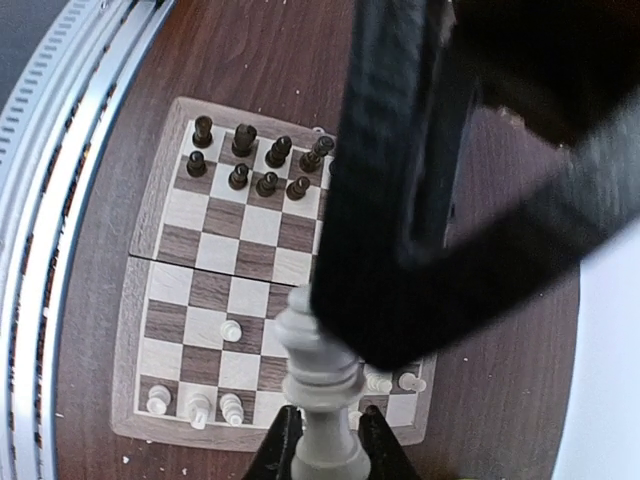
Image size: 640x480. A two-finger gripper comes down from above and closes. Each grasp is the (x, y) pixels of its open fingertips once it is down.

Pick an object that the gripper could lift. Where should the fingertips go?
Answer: [[184, 182], [208, 152]]

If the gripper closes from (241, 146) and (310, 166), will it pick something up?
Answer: No

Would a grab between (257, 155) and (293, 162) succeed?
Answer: Yes

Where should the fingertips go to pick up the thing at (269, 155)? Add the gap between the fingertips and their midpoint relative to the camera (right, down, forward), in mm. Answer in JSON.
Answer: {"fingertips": [[259, 150], [293, 158]], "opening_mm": 30, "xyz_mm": [-40, -68, 273]}

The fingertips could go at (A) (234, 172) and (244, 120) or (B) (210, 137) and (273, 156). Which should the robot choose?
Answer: A

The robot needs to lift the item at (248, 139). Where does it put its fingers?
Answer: [[236, 173], [251, 122]]

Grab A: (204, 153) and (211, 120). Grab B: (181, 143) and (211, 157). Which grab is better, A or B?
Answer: A

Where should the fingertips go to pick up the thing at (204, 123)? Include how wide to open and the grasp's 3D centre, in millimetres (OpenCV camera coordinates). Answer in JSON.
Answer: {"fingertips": [[190, 145], [215, 127]], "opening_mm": 27, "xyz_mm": [-99, -82, 256]}

